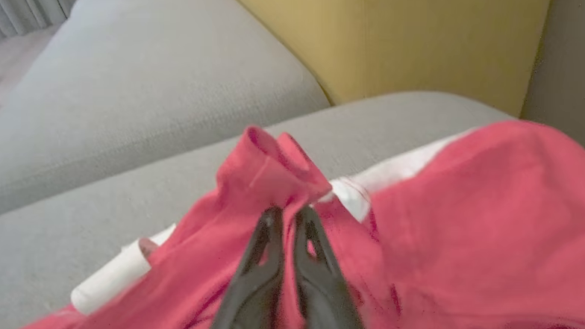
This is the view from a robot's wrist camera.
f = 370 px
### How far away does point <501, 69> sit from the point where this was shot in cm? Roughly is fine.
I'd estimate 53 centimeters.

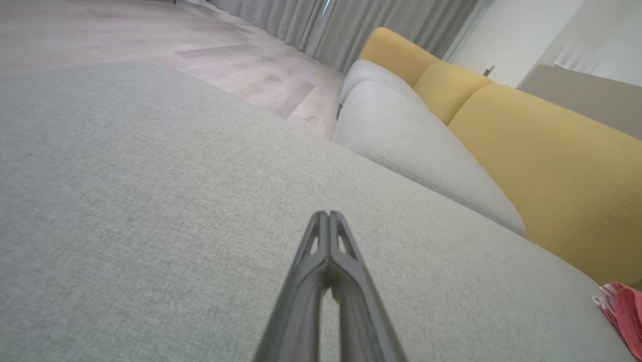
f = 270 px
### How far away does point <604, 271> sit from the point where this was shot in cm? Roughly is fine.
I'd estimate 64 centimeters.

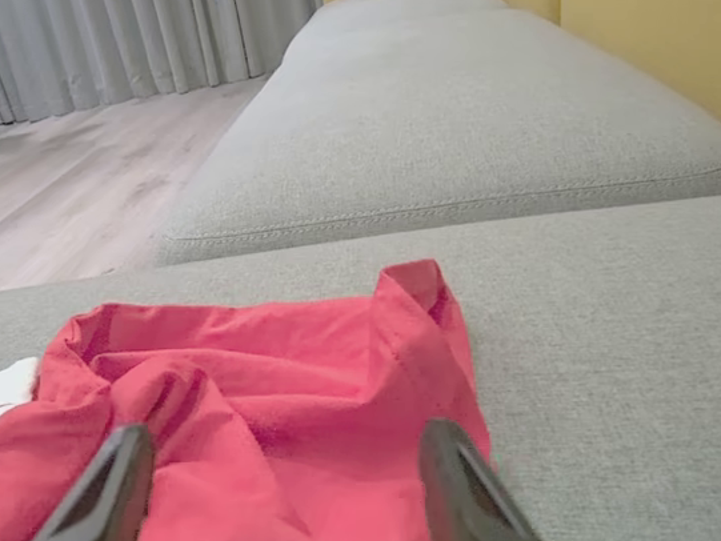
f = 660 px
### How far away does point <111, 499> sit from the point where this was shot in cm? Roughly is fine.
I'd estimate 8 centimeters.

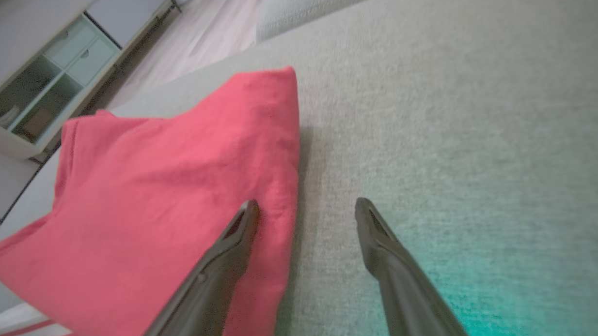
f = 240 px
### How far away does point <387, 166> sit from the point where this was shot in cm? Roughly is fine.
I'd estimate 11 centimeters.

